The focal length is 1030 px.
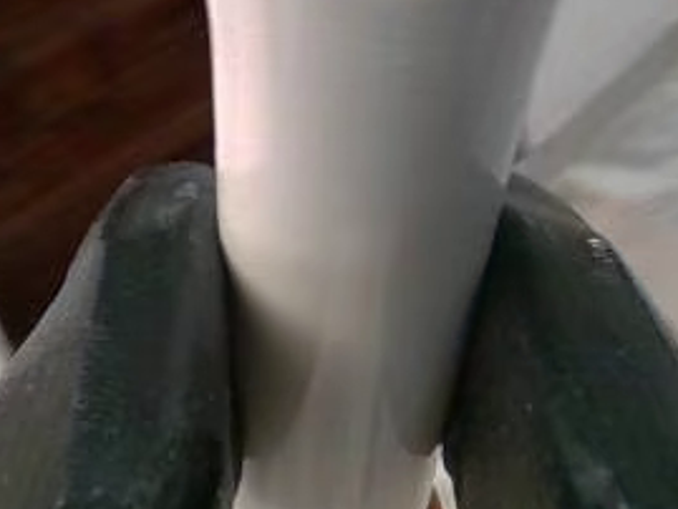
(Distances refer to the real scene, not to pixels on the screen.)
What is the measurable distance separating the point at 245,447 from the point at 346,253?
0.087 feet

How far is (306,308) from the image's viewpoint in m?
0.075

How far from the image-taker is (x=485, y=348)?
80mm

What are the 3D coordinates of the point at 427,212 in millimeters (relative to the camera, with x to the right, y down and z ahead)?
(6, -3, 69)

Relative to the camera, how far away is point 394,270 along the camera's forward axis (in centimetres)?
7.2

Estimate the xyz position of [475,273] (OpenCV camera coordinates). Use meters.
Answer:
(0.010, 0.001, 0.078)

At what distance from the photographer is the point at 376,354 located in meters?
0.078

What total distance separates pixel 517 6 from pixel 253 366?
3.6cm

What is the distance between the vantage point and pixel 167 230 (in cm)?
7.7

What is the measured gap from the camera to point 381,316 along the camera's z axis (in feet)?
0.248

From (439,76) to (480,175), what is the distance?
0.034ft

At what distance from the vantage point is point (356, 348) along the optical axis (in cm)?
7.8

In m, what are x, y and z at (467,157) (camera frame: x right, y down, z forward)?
(0.008, -0.006, 0.067)

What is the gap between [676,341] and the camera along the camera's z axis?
7.1 cm

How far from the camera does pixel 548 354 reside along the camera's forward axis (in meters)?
0.070
